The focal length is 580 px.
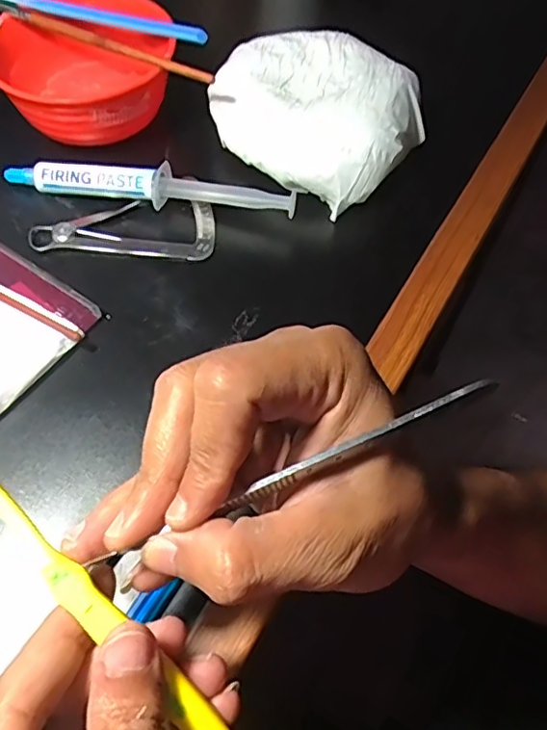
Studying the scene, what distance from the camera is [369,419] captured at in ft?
0.616

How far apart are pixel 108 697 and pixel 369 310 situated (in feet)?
0.773

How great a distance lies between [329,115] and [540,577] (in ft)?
0.871

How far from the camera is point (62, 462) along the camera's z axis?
0.862 ft

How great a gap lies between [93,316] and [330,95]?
18.4cm

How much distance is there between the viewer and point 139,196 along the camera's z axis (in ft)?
1.089

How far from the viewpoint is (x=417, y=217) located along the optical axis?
35.0 centimetres

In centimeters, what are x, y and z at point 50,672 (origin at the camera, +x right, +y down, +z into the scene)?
(-6.3, 8.7, 16.5)

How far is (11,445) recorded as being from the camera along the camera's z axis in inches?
10.56

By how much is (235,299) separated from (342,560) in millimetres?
174

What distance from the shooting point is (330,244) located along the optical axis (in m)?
0.344

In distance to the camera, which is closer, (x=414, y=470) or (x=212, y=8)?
(x=414, y=470)

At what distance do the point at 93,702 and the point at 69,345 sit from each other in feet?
0.558

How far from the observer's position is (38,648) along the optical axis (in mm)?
168

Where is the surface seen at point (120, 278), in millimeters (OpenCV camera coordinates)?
(-82, -46, 314)

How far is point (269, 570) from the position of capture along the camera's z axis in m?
0.166

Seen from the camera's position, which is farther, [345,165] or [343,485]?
[345,165]

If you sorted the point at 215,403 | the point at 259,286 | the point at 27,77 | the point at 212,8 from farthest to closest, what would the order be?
the point at 212,8 > the point at 27,77 > the point at 259,286 > the point at 215,403

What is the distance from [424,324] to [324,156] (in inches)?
4.34

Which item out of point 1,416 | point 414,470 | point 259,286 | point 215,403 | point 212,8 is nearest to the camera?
point 215,403

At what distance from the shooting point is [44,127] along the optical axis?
13.44 inches

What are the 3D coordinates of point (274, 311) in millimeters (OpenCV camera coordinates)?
(1, -28, 311)

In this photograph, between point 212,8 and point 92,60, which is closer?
point 92,60
